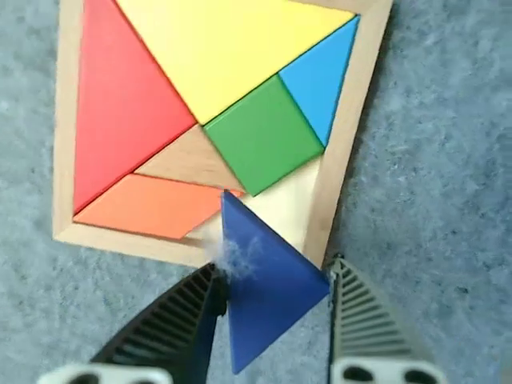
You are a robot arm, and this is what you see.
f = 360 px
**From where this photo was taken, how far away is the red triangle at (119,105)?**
138 mm.

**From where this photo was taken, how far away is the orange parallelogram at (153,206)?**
151 mm.

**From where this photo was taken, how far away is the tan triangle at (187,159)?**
143 mm.

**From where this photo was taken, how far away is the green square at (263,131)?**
136 mm.

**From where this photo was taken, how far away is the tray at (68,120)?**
143 mm.

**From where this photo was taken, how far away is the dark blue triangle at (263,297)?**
118 mm.

